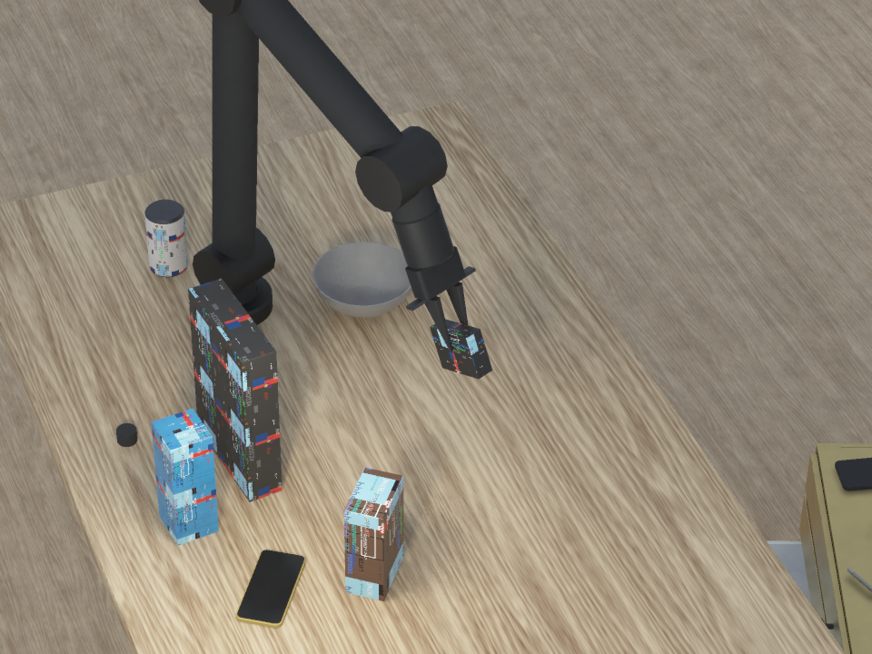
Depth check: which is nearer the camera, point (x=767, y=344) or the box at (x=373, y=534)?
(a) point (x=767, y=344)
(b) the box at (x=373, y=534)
(b) the box at (x=373, y=534)
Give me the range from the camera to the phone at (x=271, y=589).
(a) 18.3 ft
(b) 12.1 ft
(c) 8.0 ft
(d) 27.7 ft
(b) 12.1 ft
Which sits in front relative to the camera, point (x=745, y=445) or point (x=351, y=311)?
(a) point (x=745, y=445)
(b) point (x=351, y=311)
(b) point (x=351, y=311)
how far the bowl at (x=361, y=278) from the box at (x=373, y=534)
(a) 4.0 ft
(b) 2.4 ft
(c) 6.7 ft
(b) 2.4 ft
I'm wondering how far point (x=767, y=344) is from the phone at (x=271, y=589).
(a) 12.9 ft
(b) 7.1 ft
(b) 7.1 ft
